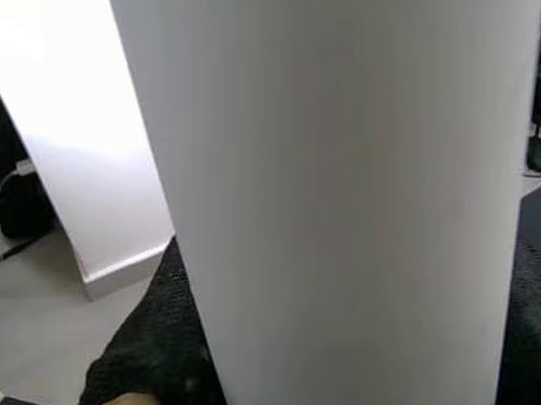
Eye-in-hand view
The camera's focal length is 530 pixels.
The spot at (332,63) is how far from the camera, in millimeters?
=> 47
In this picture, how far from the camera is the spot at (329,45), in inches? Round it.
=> 2
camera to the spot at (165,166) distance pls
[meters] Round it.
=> 0.06
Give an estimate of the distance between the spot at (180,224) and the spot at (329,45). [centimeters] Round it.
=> 3
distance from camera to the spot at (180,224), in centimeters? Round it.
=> 6
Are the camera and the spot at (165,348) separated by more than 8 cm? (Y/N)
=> N
